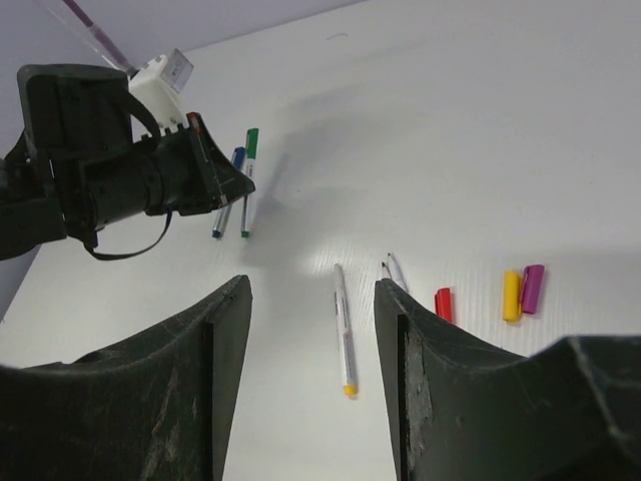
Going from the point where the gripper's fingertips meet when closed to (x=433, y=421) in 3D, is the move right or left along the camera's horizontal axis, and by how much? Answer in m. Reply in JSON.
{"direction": "right", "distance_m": 0.023}

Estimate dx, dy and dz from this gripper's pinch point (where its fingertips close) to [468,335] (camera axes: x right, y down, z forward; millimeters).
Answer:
(35, 6, -59)

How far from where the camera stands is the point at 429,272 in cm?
37.0

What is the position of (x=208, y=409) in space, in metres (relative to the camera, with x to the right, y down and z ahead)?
(-0.029, 0.042, 0.097)

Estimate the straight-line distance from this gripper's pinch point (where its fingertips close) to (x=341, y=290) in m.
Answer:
0.249

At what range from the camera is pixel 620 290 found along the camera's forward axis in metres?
0.300

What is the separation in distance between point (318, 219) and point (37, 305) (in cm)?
49.0

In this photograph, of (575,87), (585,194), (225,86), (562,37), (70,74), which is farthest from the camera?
(225,86)

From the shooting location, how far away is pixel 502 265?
34.4cm

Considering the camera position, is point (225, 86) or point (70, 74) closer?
point (70, 74)

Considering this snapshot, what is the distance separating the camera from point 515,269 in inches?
13.33

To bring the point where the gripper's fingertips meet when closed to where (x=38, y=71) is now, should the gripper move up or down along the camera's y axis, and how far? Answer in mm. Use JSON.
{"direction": "up", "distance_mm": 127}

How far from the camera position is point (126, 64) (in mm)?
848

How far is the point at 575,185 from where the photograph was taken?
34.9 centimetres

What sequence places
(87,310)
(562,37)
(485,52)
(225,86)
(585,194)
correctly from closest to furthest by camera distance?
(585,194) < (562,37) < (485,52) < (87,310) < (225,86)

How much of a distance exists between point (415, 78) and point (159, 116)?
0.303 metres

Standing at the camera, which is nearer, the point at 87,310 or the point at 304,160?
the point at 304,160

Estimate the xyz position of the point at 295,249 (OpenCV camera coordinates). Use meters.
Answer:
(-0.036, 0.013, 0.447)

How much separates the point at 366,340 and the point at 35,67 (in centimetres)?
33.0

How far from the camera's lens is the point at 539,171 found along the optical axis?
0.368m

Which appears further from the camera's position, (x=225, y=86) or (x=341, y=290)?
(x=225, y=86)

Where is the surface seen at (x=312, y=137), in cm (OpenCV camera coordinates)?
(-2.0, -13.1, 51.6)

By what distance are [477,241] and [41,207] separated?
35.2 centimetres

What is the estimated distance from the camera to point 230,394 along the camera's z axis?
0.393 feet

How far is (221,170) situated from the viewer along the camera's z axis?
1.420ft

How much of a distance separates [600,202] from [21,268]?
868 millimetres

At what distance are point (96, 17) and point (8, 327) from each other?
0.579 meters
